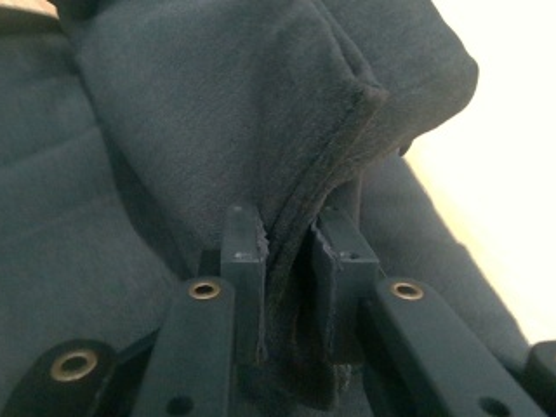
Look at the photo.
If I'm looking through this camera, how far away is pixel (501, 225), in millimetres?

Maybe 205 millimetres.

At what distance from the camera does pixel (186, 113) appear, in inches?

Roughly 5.5 inches.

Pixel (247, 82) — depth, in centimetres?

Depth: 11.9 centimetres.

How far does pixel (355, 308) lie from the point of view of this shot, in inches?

I'd say 3.2 inches.

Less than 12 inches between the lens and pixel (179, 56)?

Yep.

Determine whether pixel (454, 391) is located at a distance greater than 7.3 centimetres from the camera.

Nope.

